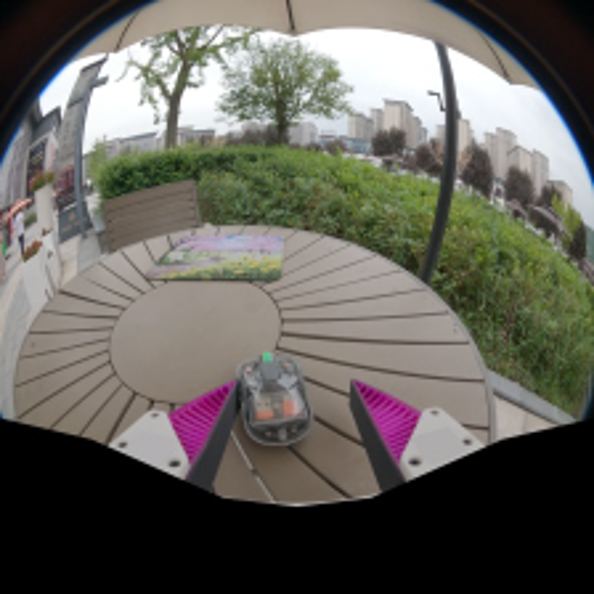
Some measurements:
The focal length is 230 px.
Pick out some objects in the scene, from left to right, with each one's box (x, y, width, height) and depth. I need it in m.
brown wooden chair: [103, 180, 99, 72]; 0.937 m
colorful floral placemat: [146, 236, 138, 45]; 0.444 m
black metal pole: [419, 42, 40, 242]; 0.557 m

